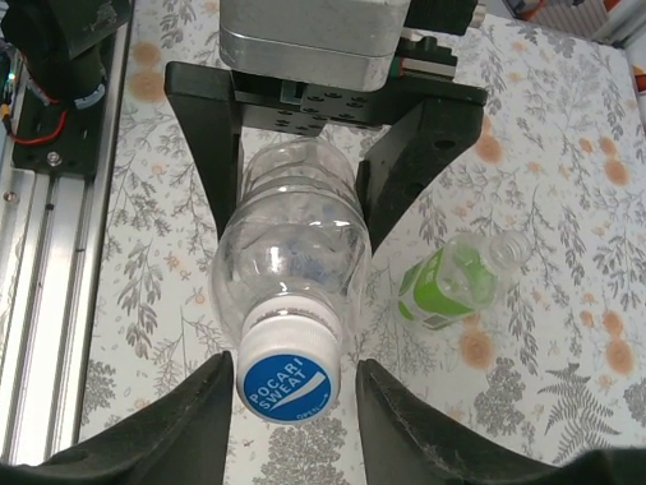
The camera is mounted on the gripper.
(1) Would a sleeve tailored to the bottle near x=292, y=255 be too loose on the tiny white cap near x=290, y=351?
Solution: Yes
(2) Picture a shutter sliding down over the image from the top. Which gets covered first: the tiny white cap near x=290, y=351 or the bottle near x=292, y=255?
Solution: The bottle
(3) With image rows numbered from the top starting at zero, is the row number of the tiny white cap near x=290, y=351 smaller than that of the bottle near x=292, y=255?
Solution: No
(4) If a label said the bottle near x=292, y=255 is longer than the tiny white cap near x=290, y=351, would the label be inaccurate?
Solution: No
